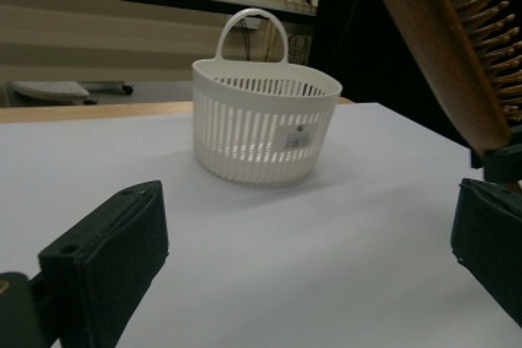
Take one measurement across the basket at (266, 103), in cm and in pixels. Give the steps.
Real size ≈ 14.3 cm
Edges: (193, 76), (329, 124)
Apparent size = sqrt((329 - 193)^2 + (124 - 76)^2) = 144 px
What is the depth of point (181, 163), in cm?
34.2
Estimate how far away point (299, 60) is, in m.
1.805
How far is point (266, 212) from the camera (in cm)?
29.7
